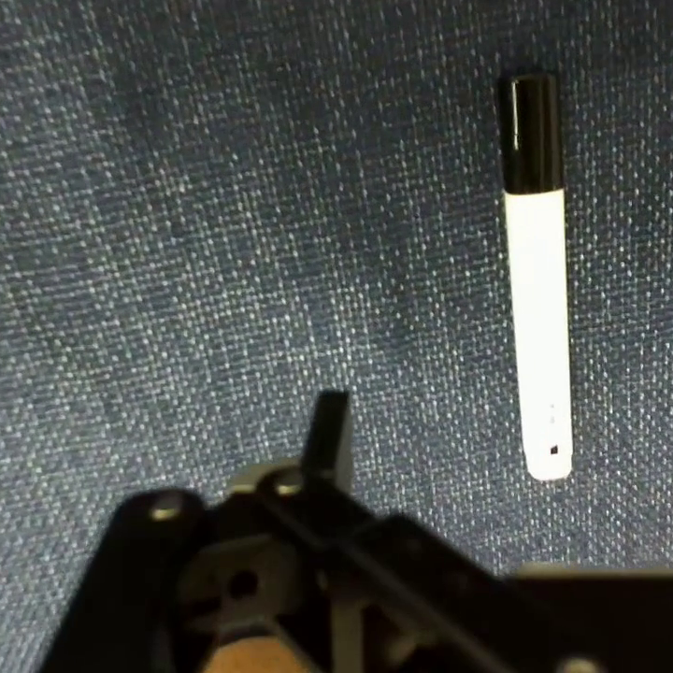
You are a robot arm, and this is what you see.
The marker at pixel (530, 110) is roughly 1.8 centimeters across.
